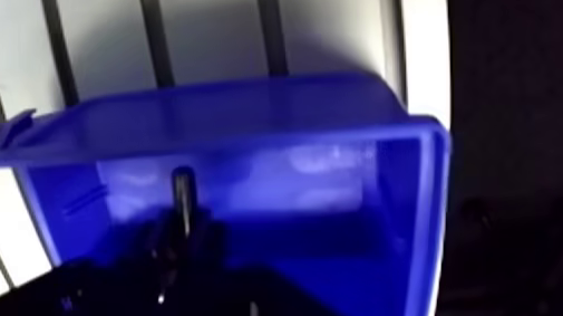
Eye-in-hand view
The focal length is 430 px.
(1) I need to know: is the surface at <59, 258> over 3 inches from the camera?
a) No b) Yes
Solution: b
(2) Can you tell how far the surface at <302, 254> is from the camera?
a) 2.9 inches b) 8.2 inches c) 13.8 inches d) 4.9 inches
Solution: b
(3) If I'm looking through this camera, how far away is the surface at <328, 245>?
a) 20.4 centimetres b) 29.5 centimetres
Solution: a
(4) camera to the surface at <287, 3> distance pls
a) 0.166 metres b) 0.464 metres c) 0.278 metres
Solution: a
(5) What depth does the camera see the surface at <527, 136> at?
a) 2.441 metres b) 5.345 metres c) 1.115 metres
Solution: c
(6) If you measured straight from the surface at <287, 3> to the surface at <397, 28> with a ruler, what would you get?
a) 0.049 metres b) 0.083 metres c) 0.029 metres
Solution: a
